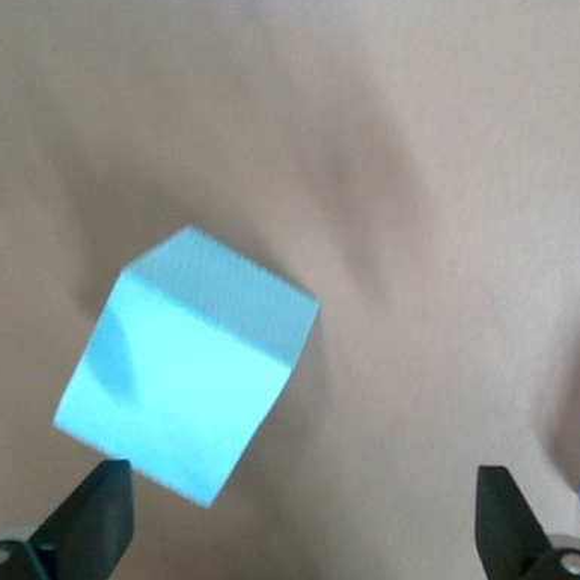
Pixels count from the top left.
Measure how far the light blue cube at [187, 362] sits above or below the gripper's centerline in the wrist view. (in mm) No need to be exact. Number only. Positive means down. -35
how far is the light blue cube at [187, 362] in front of gripper along the direction its pointing
(in mm) No need to be exact. Number only. 12
How far must I translate sideways so my jaws align with the light blue cube at [187, 362]? (in mm) No need to be exact. Number only. Use signs: + is left. +36
